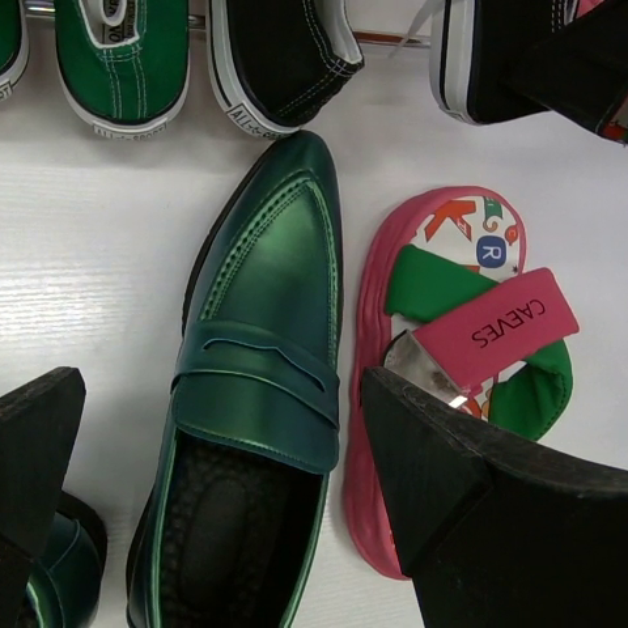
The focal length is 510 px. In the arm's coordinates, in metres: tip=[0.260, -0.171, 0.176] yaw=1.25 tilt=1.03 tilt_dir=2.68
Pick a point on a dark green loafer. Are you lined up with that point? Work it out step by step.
Dark green loafer: at (224, 546)
Spot straight below the gripper: (179, 380)
Offset right in the picture: about 0.030 m
Offset up in the picture: about -0.090 m
Picture right, in the arm's axes = (cos(yaw), sin(yaw)) = (cos(1.25), sin(1.25)) = (0.315, 0.949)
Picture up, in the arm's axes = (-sin(yaw), cos(yaw)) = (-0.949, 0.315)
Move = offset right * picture right + offset up * picture up = 0.030 * (0.315, 0.949) + (-0.090) * (-0.949, 0.315) = (0.095, 0.000) m
Goal = tip + move = (0.260, -0.171) + (0.095, 0.000) = (0.355, -0.171) m
Distance to move = sqrt(0.095^2 + 0.000^2) = 0.095 m
Lined up (within 0.02 m)? 0.095 >= 0.02, so no
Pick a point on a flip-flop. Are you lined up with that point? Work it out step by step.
Flip-flop: at (444, 264)
Spot straight below the gripper: (179, 380)
Offset right in the picture: about 0.160 m
Offset up in the picture: about 0.068 m
Picture right, in the arm's axes = (cos(yaw), sin(yaw)) = (cos(1.25), sin(1.25)) = (0.315, 0.949)
Picture up, in the arm's axes = (-sin(yaw), cos(yaw)) = (-0.949, 0.315)
Move = offset right * picture right + offset up * picture up = 0.160 * (0.315, 0.949) + 0.068 * (-0.949, 0.315) = (-0.014, 0.173) m
Goal = tip + move = (0.260, -0.171) + (-0.014, 0.173) = (0.246, 0.002) m
Distance to move = sqrt((-0.014)^2 + 0.173^2) = 0.174 m
Lined up (within 0.02 m)? 0.174 >= 0.02, so no
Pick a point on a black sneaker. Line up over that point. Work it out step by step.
Black sneaker: at (281, 55)
Spot straight below the gripper: (179, 380)
Offset right in the picture: about 0.044 m
Offset up in the picture: about 0.156 m
Picture right, in the arm's axes = (cos(yaw), sin(yaw)) = (cos(1.25), sin(1.25)) = (0.315, 0.949)
Picture up, in the arm's axes = (-sin(yaw), cos(yaw)) = (-0.949, 0.315)
Move = offset right * picture right + offset up * picture up = 0.044 * (0.315, 0.949) + 0.156 * (-0.949, 0.315) = (-0.134, 0.091) m
Goal = tip + move = (0.260, -0.171) + (-0.134, 0.091) = (0.126, -0.080) m
Distance to move = sqrt((-0.134)^2 + 0.091^2) = 0.162 m
Lined up before moving (within 0.02 m)? 0.162 >= 0.02, so no
